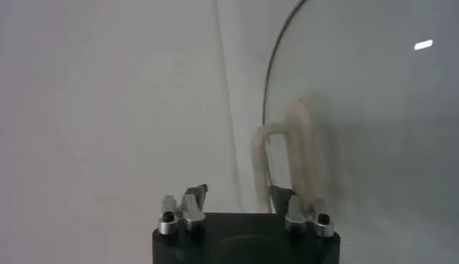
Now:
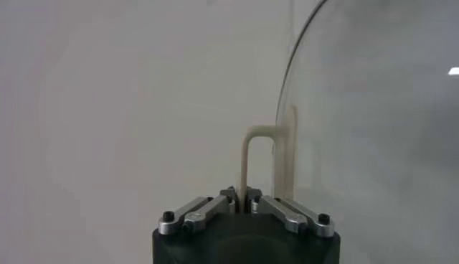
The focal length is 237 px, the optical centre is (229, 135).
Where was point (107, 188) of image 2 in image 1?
out of view
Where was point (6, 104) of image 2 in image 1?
out of view
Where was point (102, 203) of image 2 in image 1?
out of view
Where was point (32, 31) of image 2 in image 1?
out of view
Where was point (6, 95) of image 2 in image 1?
out of view
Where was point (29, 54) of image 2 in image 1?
out of view
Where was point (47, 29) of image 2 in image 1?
out of view
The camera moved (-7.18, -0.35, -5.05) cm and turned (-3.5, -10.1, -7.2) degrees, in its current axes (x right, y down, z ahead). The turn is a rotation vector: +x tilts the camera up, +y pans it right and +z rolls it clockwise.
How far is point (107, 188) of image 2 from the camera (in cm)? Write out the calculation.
Match in image 1: out of view, so can't triangulate
Estimated depth ~ 47.7 cm
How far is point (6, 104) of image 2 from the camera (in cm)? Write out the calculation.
Match in image 1: out of view, so can't triangulate
Estimated depth ~ 51.1 cm
